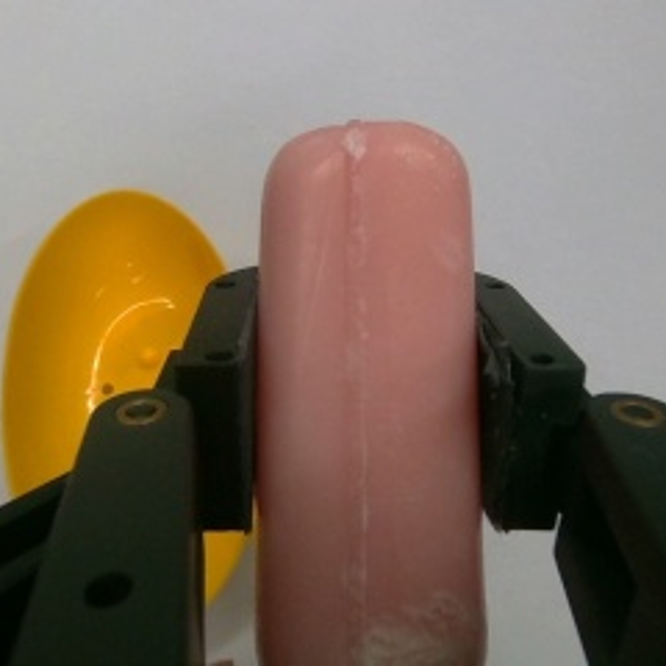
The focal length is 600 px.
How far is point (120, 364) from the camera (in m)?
0.203
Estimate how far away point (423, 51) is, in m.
0.283
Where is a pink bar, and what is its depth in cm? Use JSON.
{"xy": [367, 473], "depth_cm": 6.9}
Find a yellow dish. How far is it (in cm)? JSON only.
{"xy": [126, 265], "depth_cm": 20.0}
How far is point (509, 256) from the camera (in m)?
0.248
